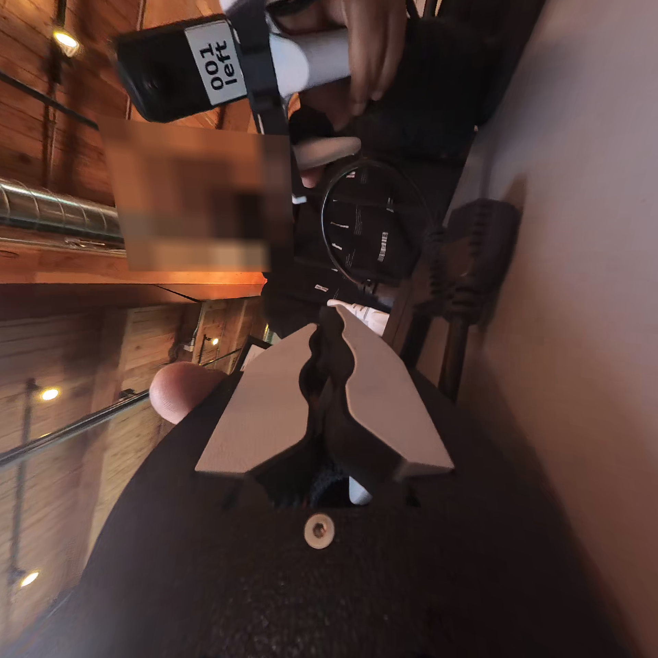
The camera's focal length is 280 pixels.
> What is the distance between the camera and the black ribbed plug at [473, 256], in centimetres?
13 cm
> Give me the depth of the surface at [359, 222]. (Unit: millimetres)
460 mm
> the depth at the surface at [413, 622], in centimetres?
4 cm
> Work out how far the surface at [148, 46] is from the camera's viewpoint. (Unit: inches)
7 in
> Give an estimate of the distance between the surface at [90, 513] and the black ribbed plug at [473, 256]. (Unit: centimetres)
501 cm
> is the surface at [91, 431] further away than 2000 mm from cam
yep
